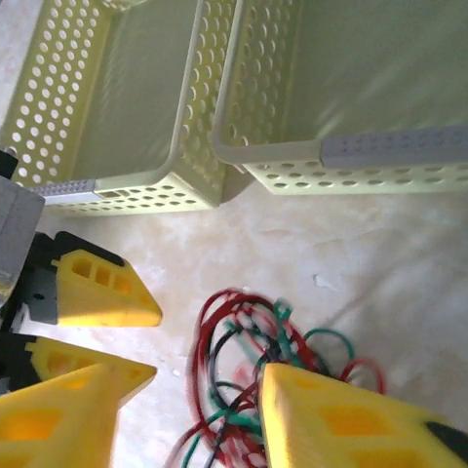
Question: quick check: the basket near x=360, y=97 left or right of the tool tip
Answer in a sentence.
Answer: In this image, the basket near x=360, y=97 sits on the gripper's right.

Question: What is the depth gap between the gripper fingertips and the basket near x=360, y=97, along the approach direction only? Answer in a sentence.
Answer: The gripper's remaining advance to be level with the basket near x=360, y=97 is 21.9 cm.

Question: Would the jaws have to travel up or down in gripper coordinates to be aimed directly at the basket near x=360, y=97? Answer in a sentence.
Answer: In the gripper's frame, pointing straight at the basket near x=360, y=97 requires the gripper to move up.

